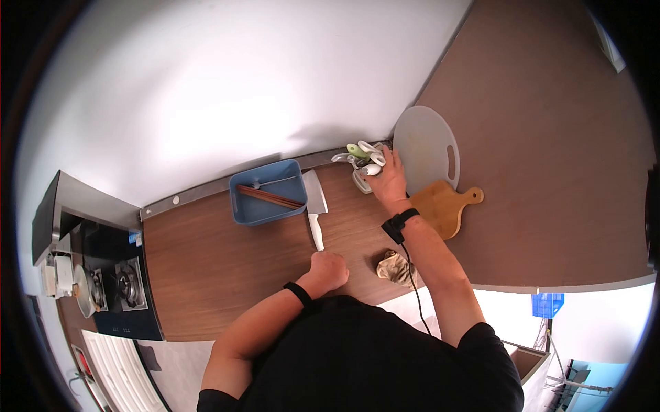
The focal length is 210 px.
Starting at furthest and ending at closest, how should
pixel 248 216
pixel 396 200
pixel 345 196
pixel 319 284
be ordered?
1. pixel 345 196
2. pixel 248 216
3. pixel 396 200
4. pixel 319 284

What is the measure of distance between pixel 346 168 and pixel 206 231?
0.567 m

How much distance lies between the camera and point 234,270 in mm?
651

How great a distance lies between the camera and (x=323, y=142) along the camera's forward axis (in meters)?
0.723

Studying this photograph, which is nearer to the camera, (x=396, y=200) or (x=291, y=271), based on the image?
(x=396, y=200)

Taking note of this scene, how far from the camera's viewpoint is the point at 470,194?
1.467 feet

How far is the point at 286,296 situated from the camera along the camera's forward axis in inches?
15.11

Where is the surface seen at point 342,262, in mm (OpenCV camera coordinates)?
(8, 106, 490)

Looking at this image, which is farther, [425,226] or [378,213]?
[378,213]

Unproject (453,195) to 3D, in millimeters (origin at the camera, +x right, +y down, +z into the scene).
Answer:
(306, -58, 506)

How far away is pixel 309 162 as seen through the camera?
2.369 ft

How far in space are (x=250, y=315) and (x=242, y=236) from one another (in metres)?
0.389

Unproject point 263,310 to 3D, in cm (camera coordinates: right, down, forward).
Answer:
(-14.0, 17.4, 35.1)

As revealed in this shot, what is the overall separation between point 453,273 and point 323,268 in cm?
27.5

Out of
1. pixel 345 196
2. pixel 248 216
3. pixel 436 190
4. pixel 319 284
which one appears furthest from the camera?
pixel 345 196

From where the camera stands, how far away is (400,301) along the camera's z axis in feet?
4.678

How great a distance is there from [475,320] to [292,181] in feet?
2.306

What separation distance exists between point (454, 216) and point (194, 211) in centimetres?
86.5

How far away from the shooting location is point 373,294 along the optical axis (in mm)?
675

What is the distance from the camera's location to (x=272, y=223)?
682 millimetres

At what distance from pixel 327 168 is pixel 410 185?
0.309 meters

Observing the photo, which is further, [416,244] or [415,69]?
[415,69]

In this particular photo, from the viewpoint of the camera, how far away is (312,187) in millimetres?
736
